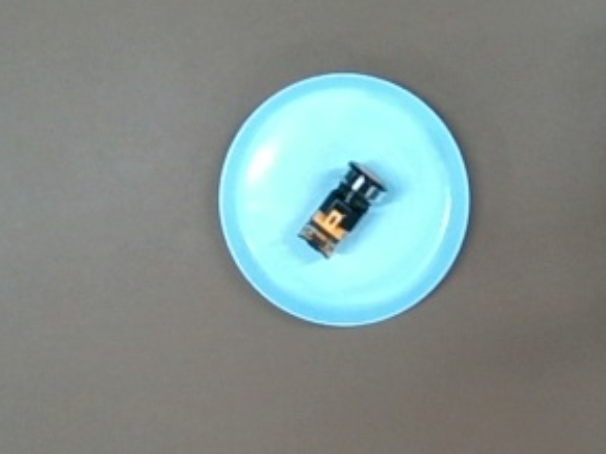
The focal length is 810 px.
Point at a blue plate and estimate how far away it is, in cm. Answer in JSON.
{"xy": [288, 157], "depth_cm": 60.7}
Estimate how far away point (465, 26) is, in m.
0.594
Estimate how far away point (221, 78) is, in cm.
60.2
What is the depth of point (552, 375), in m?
0.644
